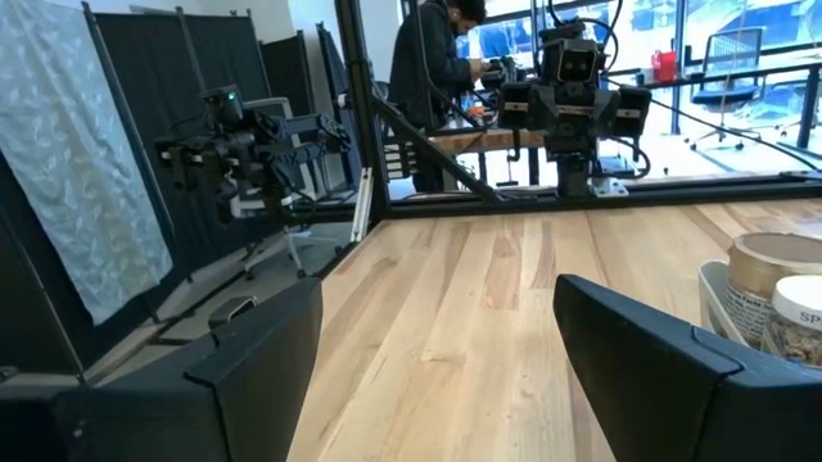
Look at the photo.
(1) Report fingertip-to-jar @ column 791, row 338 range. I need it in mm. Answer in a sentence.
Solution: The gap from the gripper tips to the jar @ column 791, row 338 is around 226 millimetres.
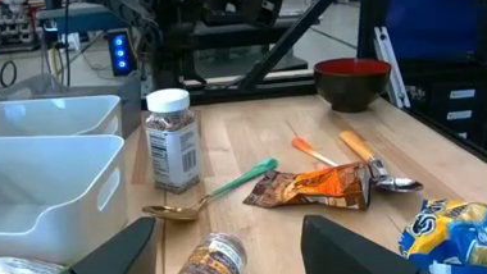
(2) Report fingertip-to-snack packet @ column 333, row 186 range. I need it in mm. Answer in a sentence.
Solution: The gap from the gripper tips to the snack packet @ column 333, row 186 is around 310 millimetres.
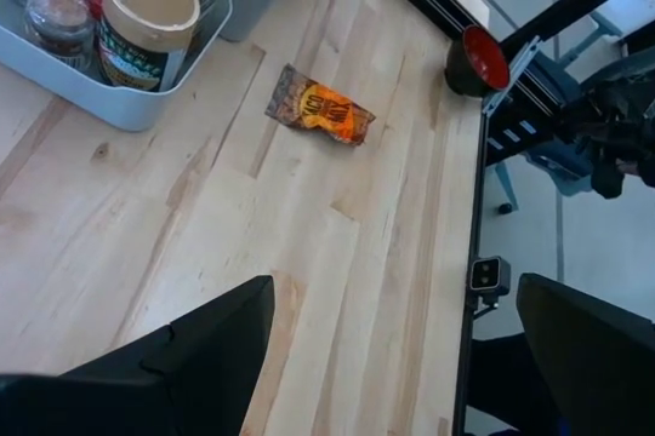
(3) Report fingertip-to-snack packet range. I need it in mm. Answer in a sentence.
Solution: The gap from the gripper tips to the snack packet is around 387 millimetres.
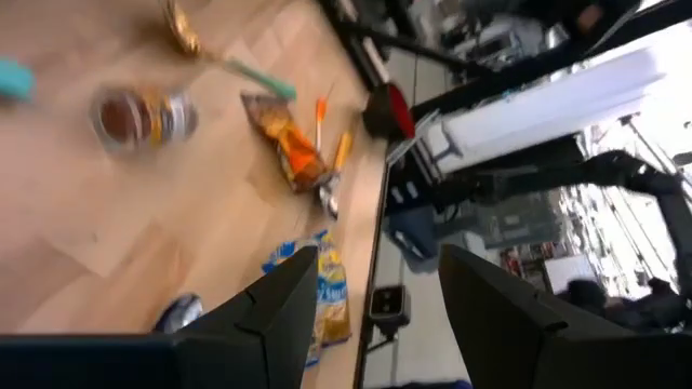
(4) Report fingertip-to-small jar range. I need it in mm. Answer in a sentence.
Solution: The gap from the gripper tips to the small jar is around 180 millimetres.
